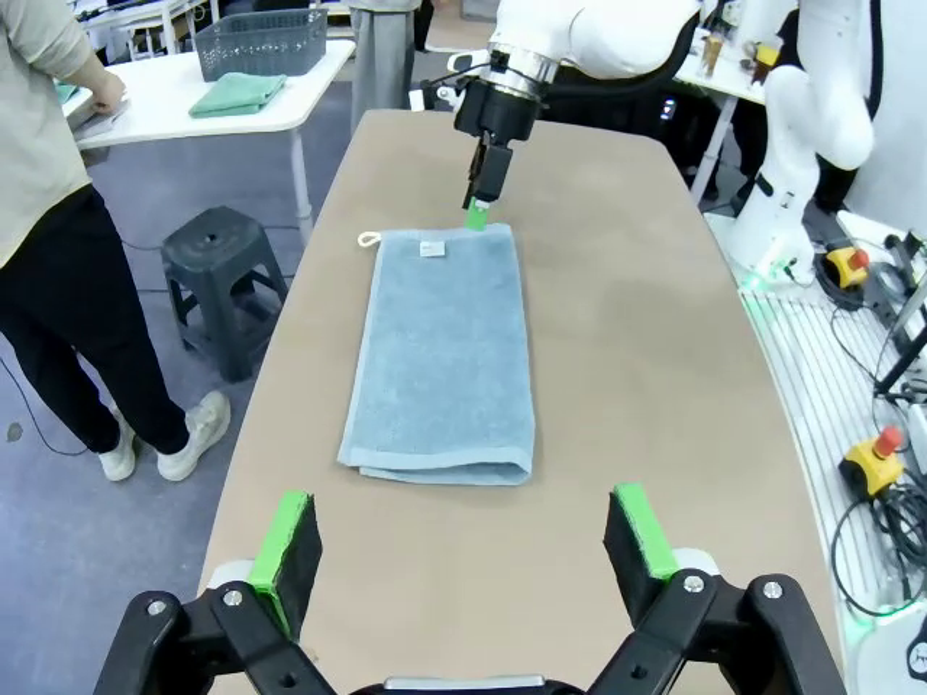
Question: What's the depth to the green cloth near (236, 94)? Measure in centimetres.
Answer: Approximately 94.0 cm.

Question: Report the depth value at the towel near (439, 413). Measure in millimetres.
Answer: Approximately 506 mm.

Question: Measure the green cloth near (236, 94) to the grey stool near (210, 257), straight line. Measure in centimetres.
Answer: Approximately 49.7 cm.

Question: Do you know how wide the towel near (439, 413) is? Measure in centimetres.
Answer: Approximately 17.8 cm.

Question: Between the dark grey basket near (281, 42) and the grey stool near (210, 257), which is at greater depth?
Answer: The grey stool.

